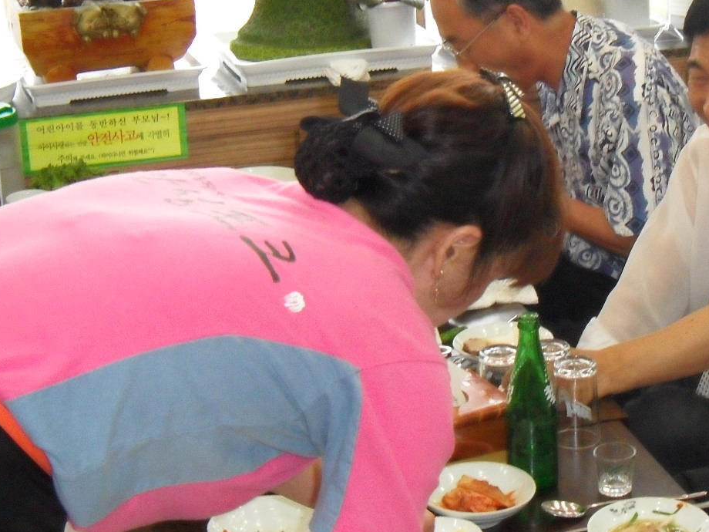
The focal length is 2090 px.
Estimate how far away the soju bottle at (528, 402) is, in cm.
262.9
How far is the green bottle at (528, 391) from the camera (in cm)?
262.9
